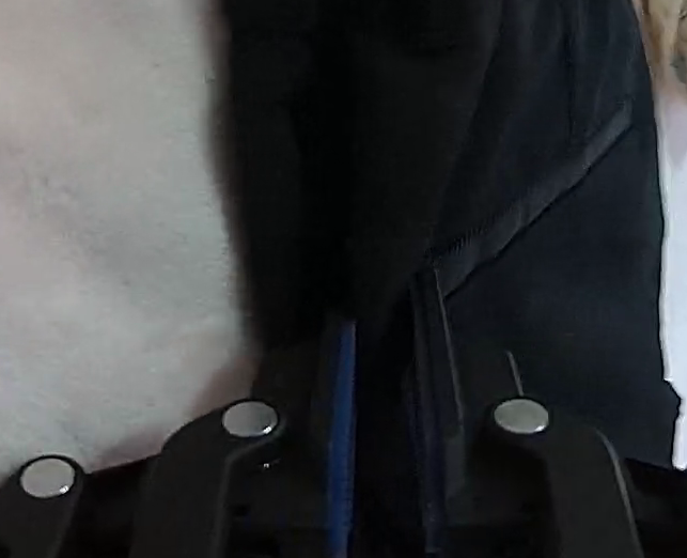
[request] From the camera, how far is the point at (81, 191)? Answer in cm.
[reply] The depth is 8.8 cm.
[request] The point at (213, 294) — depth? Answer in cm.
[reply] 11.0 cm, roughly.
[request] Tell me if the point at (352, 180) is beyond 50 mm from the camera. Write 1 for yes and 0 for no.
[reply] 1
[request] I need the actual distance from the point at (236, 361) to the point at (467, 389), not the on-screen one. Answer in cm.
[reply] ~4.2 cm
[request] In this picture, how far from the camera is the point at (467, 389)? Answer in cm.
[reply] Around 9.1 cm.
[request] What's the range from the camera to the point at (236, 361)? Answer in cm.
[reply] Roughly 11.4 cm.
